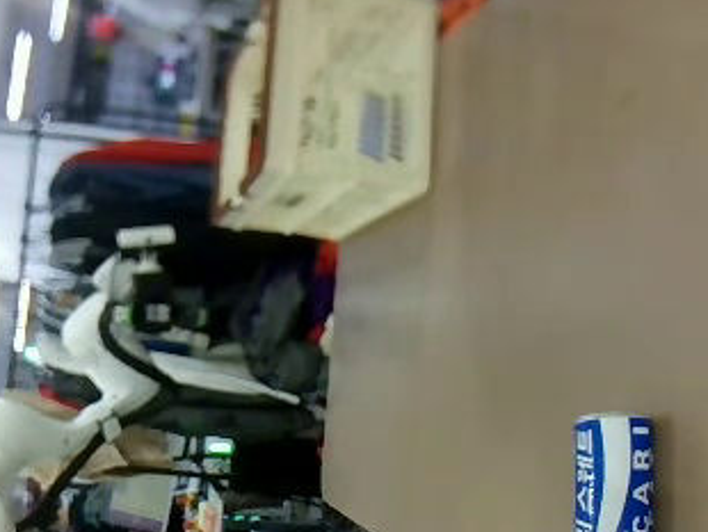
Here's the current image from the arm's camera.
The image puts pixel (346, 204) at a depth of 101.6 cm.
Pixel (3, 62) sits 422.4 cm from the camera.
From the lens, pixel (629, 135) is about 57.5 cm away.
